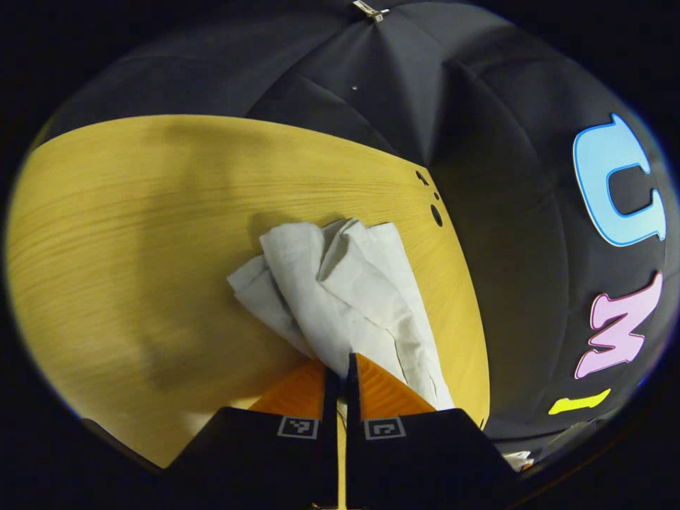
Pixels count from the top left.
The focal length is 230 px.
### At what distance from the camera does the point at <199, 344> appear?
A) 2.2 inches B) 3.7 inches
B)

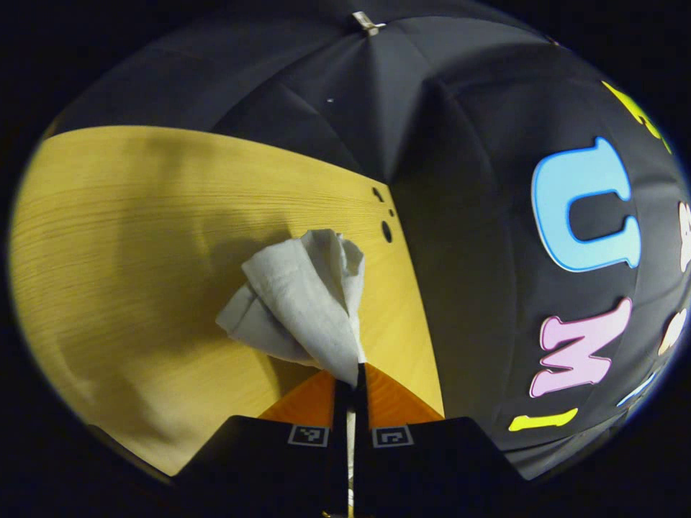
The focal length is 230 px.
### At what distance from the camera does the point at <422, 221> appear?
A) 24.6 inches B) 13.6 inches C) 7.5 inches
A)

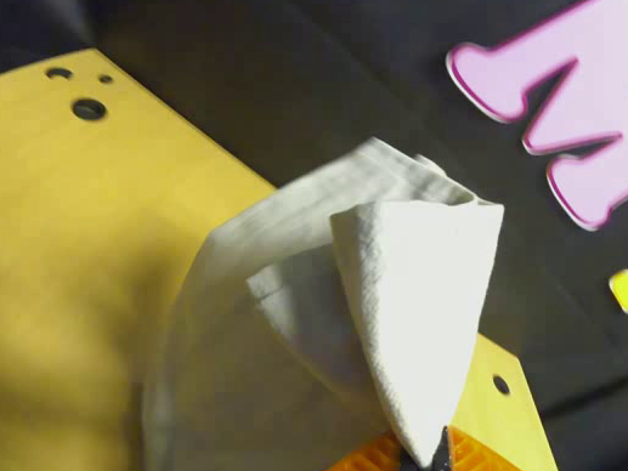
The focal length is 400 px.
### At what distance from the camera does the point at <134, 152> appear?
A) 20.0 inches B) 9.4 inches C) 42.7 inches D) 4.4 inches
A)

